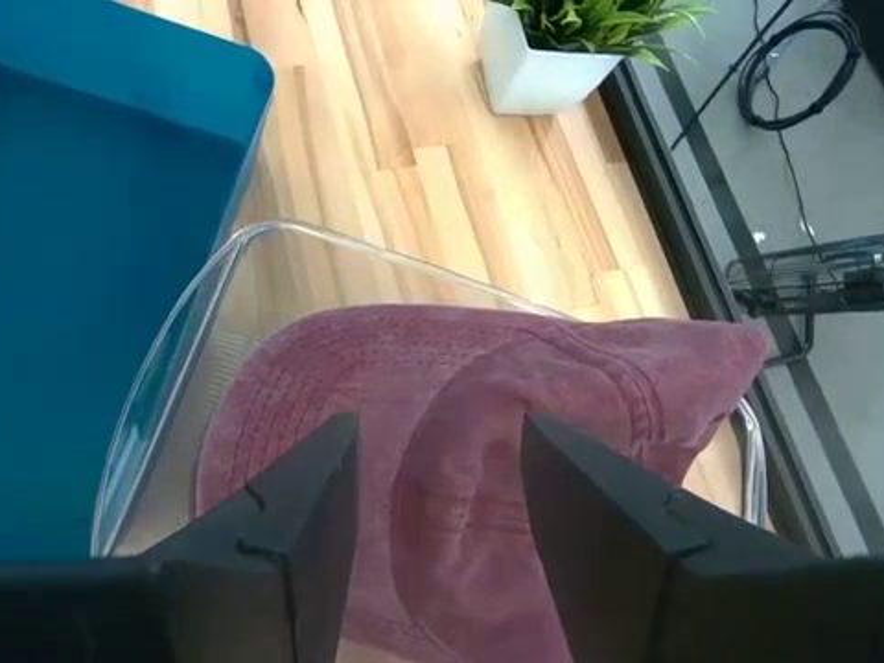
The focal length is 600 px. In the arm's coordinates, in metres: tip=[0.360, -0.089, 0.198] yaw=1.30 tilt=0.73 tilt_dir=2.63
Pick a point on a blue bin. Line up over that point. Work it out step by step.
Blue bin: at (34, 127)
Going straight down, the gripper lands at: (325, 507)
Offset right in the picture ~ -0.174 m
Offset up in the picture ~ 0.199 m
Picture right, in the arm's axes = (cos(yaw), sin(yaw)) = (cos(1.30), sin(1.30)) = (0.267, 0.964)
Picture up, in the arm's axes = (-sin(yaw), cos(yaw)) = (-0.964, 0.267)
Move = offset right * picture right + offset up * picture up = -0.174 * (0.267, 0.964) + 0.199 * (-0.964, 0.267) = (-0.238, -0.115) m
Target = tip + move = (0.360, -0.089) + (-0.238, -0.115) = (0.122, -0.204) m
Distance to move = sqrt((-0.238)**2 + (-0.115)**2) = 0.264 m
Already lined up (within 0.02 m)? 0.264 >= 0.02, so no
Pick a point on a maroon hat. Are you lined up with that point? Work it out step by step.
Maroon hat: at (442, 371)
Going straight down, the gripper lands at: (325, 507)
Offset right in the picture ~ 0.030 m
Offset up in the picture ~ 0.044 m
Picture right, in the arm's axes = (cos(yaw), sin(yaw)) = (cos(1.30), sin(1.30)) = (0.267, 0.964)
Picture up, in the arm's axes = (-sin(yaw), cos(yaw)) = (-0.964, 0.267)
Move = offset right * picture right + offset up * picture up = 0.030 * (0.267, 0.964) + 0.044 * (-0.964, 0.267) = (-0.034, 0.041) m
Target = tip + move = (0.360, -0.089) + (-0.034, 0.041) = (0.326, -0.048) m
Distance to move = sqrt((-0.034)**2 + 0.041**2) = 0.053 m
Lined up (within 0.02 m)? 0.053 >= 0.02, so no
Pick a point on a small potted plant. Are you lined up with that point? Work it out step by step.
Small potted plant: at (557, 43)
Going straight down, the gripper lands at: (325, 507)
Offset right in the picture ~ 0.115 m
Offset up in the picture ~ 0.256 m
Picture right, in the arm's axes = (cos(yaw), sin(yaw)) = (cos(1.30), sin(1.30)) = (0.267, 0.964)
Picture up, in the arm's axes = (-sin(yaw), cos(yaw)) = (-0.964, 0.267)
Move = offset right * picture right + offset up * picture up = 0.115 * (0.267, 0.964) + 0.256 * (-0.964, 0.267) = (-0.216, 0.179) m
Target = tip + move = (0.360, -0.089) + (-0.216, 0.179) = (0.144, 0.090) m
Distance to move = sqrt((-0.216)**2 + 0.179**2) = 0.281 m
Lined up (within 0.02 m)? 0.281 >= 0.02, so no
